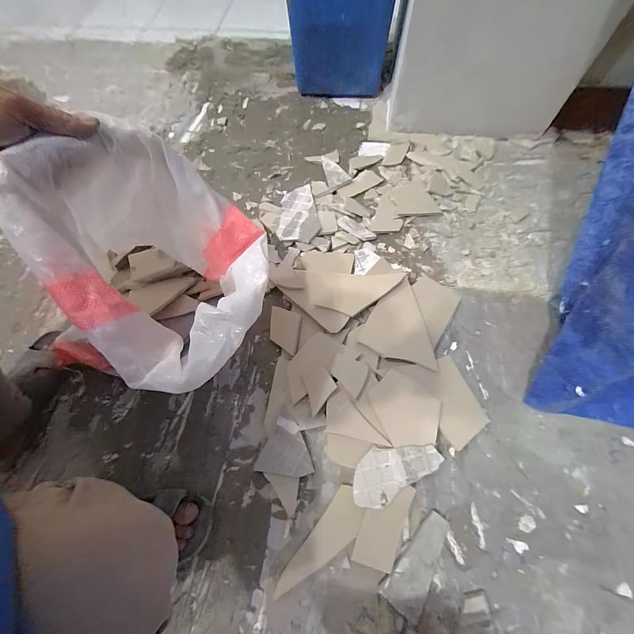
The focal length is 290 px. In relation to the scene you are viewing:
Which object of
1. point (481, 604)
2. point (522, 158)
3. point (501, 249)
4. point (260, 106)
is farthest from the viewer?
point (260, 106)

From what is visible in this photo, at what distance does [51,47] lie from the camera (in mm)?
1115

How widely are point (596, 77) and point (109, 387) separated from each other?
52.22 inches

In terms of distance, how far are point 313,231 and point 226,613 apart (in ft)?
2.426

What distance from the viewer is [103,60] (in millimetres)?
1114

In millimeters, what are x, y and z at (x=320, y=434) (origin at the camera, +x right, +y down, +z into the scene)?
(6, 227, 558)

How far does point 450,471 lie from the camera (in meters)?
0.527

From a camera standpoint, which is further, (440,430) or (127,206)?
(440,430)

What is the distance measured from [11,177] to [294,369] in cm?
46.5

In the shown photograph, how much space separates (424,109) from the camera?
0.789 m

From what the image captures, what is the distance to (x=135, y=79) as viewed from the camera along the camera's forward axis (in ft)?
3.498

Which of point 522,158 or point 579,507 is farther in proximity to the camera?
point 522,158

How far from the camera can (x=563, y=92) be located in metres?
0.725

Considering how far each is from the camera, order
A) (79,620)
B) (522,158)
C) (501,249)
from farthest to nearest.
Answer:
(522,158), (501,249), (79,620)

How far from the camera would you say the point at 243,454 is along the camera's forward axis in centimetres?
55.1

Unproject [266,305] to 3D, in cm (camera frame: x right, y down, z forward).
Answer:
(-11.5, -2.5, 66.3)

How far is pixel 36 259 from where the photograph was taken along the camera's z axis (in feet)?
1.000

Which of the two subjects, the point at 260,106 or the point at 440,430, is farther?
the point at 260,106

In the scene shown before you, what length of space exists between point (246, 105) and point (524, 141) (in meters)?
0.887

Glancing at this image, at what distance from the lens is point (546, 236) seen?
71.8cm

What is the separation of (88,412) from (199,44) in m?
1.344

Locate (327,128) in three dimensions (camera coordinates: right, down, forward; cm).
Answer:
(3.1, -57.7, 88.7)

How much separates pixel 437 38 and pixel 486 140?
324mm
